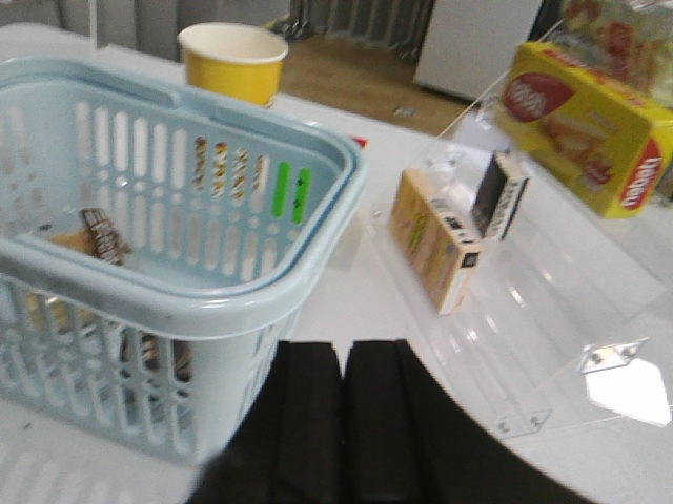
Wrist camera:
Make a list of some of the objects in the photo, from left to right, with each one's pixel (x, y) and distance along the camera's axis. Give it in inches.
1. light blue plastic basket: [231, 212], 18.1 in
2. yellow paper cup: [240, 61], 21.1 in
3. orange small box: [444, 253], 20.2 in
4. yellow food box: [605, 140], 17.2 in

